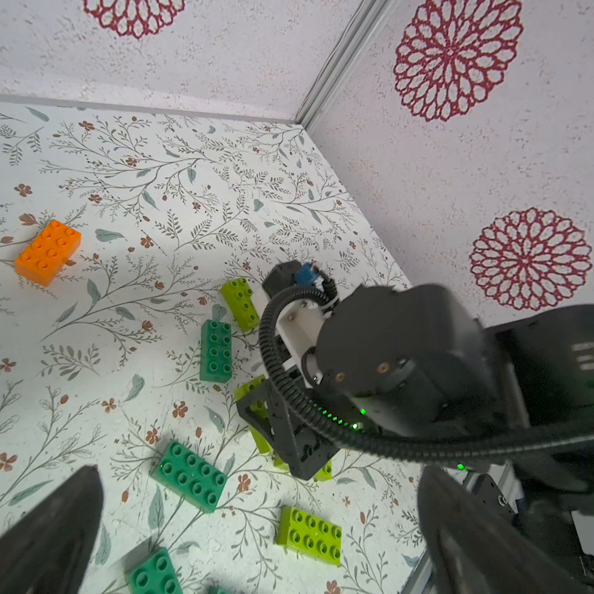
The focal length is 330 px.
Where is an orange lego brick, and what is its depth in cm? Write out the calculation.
Position in the image: (55, 244)
Endpoints: (27, 278), (69, 227)
Apparent size = √((69 - 27)² + (278 - 227)²) = 66 px
True size ≈ 6.4 cm
Depth = focal length × true size / apparent size = 330 × 6.4 / 66 = 32.0 cm
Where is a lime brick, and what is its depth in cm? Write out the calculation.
Position in the image: (309, 535)
Endpoints: (279, 524), (341, 545)
Apparent size = √((341 - 279)² + (545 - 524)²) = 65 px
True size ≈ 6.9 cm
Depth = focal length × true size / apparent size = 330 × 6.9 / 65 = 35.0 cm
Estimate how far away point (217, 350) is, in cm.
37.3
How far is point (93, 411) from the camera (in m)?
0.311
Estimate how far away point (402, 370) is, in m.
0.138
